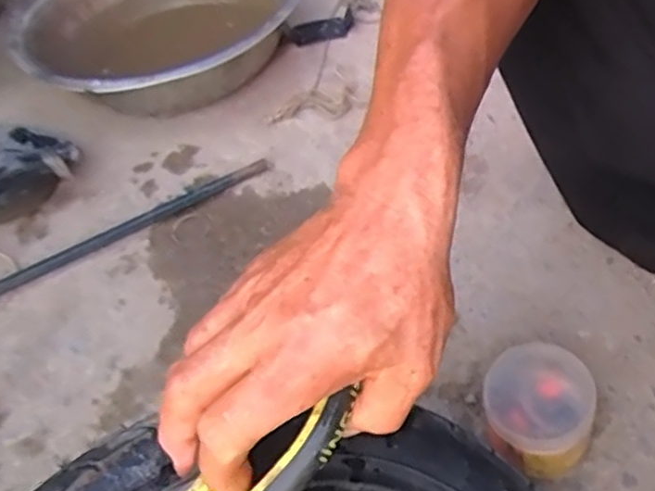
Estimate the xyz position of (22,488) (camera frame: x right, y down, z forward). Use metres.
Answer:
(-0.251, 0.203, 0.593)

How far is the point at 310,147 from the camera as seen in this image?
808 millimetres

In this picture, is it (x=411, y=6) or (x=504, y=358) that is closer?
(x=411, y=6)

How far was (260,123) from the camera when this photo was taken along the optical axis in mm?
856

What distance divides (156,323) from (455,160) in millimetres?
471

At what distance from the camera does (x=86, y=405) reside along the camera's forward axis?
627mm

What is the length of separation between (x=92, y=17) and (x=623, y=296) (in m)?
0.850

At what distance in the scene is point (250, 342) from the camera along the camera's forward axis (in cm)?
28.0

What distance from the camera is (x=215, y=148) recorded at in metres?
0.846

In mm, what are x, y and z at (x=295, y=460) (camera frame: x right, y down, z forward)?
(-13, 95, 296)

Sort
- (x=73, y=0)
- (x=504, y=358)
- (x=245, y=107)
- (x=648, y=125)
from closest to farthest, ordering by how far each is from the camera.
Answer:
1. (x=648, y=125)
2. (x=504, y=358)
3. (x=245, y=107)
4. (x=73, y=0)

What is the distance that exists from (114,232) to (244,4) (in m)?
0.494

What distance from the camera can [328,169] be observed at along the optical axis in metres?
0.774

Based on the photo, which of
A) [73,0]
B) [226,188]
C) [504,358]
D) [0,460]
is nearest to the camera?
[504,358]

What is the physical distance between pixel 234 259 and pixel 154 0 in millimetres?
571

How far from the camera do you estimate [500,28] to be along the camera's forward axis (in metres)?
0.307

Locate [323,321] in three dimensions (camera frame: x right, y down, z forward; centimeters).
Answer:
(-0.1, 3.1, 26.9)

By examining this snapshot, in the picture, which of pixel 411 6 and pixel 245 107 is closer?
pixel 411 6

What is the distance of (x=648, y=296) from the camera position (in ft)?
1.864

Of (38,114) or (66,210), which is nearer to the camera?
(66,210)

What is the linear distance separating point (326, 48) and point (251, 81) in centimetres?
12.6

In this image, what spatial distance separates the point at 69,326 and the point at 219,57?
1.139 feet

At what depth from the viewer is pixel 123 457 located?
0.329 metres
